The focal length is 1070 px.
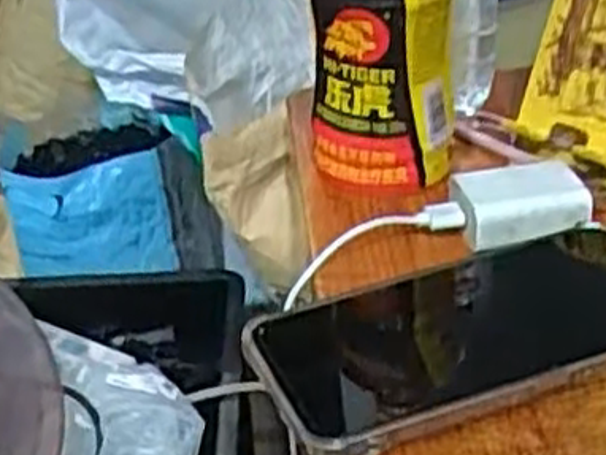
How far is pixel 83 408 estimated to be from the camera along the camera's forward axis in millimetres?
842

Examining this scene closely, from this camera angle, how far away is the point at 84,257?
101.1 cm

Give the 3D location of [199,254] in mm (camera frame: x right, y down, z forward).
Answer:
(-106, 27, 1090)

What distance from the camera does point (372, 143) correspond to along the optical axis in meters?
0.510

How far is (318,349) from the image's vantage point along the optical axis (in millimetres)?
583

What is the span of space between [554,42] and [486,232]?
108 millimetres

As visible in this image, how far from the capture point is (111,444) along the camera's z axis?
797 millimetres

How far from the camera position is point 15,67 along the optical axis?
1.435 metres

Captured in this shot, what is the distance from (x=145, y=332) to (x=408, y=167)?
1.787ft

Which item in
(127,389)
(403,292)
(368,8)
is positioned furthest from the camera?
(127,389)

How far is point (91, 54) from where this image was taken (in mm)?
980

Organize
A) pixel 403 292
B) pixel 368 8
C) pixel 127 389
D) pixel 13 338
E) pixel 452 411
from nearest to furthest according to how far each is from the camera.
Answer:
pixel 452 411
pixel 368 8
pixel 403 292
pixel 127 389
pixel 13 338

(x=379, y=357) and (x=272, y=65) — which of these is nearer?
(x=379, y=357)

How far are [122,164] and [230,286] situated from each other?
15.2cm

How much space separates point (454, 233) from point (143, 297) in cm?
57.7

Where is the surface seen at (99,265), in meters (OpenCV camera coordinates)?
(-0.195, 0.036, 1.017)

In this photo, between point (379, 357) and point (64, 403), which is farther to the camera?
point (64, 403)

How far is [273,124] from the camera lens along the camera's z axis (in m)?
0.680

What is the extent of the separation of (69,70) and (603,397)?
113.5 cm

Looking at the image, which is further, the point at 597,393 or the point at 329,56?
the point at 329,56

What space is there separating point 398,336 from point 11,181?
1.682 feet

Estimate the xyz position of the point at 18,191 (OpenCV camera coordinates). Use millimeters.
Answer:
(-267, -34, 988)

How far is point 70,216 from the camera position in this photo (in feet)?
3.224
